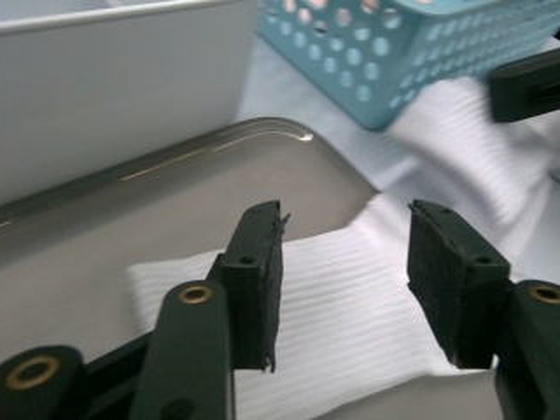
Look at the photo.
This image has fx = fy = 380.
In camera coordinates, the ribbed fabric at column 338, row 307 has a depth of 0.15 m.
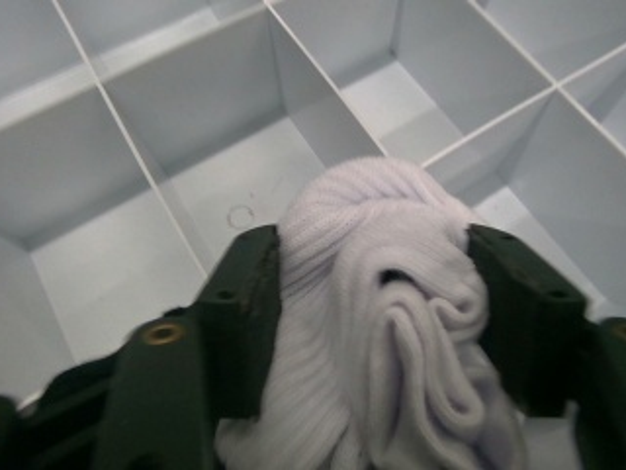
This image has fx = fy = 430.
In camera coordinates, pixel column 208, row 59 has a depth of 0.15 m.
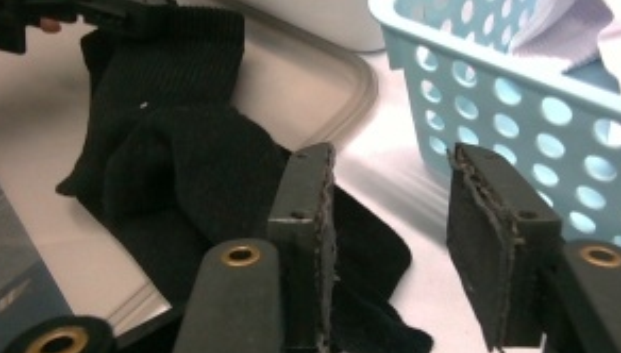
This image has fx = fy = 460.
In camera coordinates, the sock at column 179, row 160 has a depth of 0.21 m.
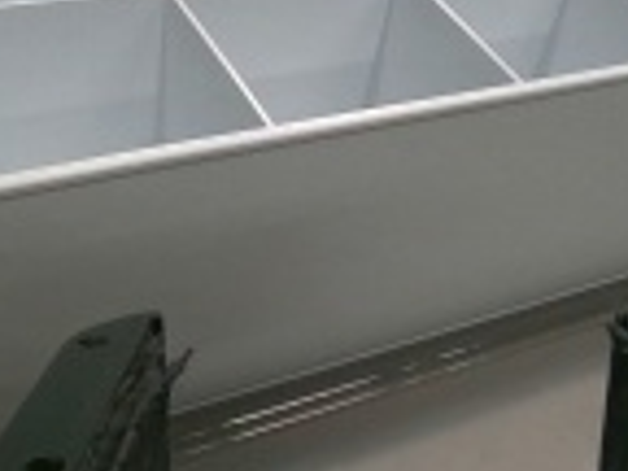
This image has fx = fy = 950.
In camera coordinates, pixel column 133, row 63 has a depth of 0.22 m.
